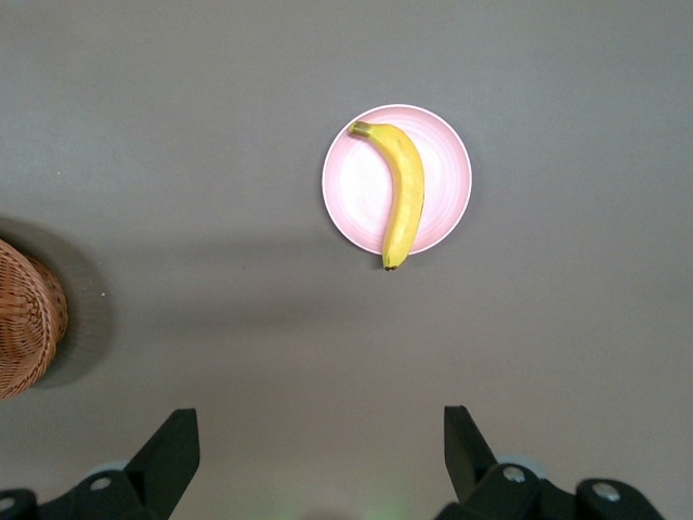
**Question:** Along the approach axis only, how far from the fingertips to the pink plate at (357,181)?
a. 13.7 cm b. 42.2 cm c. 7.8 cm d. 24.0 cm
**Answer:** b

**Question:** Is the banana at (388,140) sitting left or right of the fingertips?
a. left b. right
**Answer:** b

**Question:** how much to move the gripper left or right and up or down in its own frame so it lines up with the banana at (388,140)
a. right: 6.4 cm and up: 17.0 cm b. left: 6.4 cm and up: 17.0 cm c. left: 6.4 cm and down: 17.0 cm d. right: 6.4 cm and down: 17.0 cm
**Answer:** a

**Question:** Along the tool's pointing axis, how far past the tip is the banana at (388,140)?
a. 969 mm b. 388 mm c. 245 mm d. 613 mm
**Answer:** b

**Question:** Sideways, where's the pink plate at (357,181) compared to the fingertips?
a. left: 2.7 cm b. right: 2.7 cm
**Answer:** b

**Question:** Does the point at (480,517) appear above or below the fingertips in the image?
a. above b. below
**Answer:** b

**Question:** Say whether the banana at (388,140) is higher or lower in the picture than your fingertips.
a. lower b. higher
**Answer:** b

